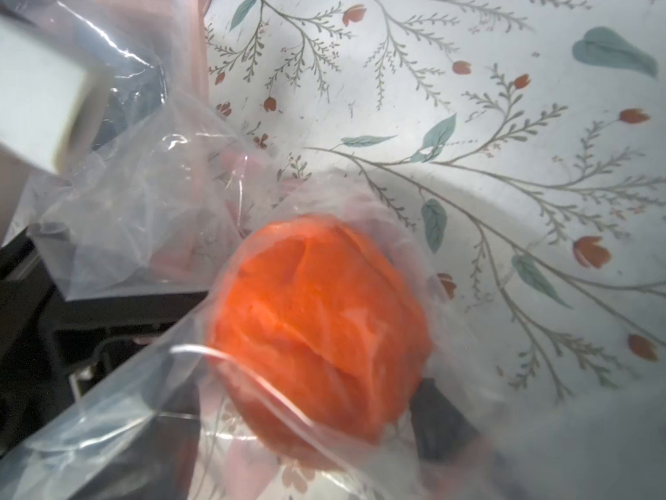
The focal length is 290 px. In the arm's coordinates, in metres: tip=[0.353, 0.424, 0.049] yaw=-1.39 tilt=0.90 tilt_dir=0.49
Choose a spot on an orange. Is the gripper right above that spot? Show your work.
Orange: at (317, 339)
Where the gripper would land: (340, 391)
Gap right in the picture ≈ 0.009 m (as if seen from straight overhead; perspective puts the point's pixel left of the landing spot)
Gap up in the picture ≈ 0.016 m
Picture right, in the arm's axes = (cos(yaw), sin(yaw)) = (cos(-1.39), sin(-1.39)) = (0.180, -0.984)
Picture up, in the arm's axes = (-sin(yaw), cos(yaw)) = (0.984, 0.180)
Move = gap right · picture right + gap up · picture up = 0.009 · (0.180, -0.984) + 0.016 · (0.984, 0.180) = (0.017, -0.006) m
Target = tip + move = (0.353, 0.424) + (0.017, -0.006) = (0.370, 0.418) m
Length of the move = √(0.017² + (-0.006)²) = 0.018 m
Lined up (within 0.02 m)? 0.018 < 0.02, so yes
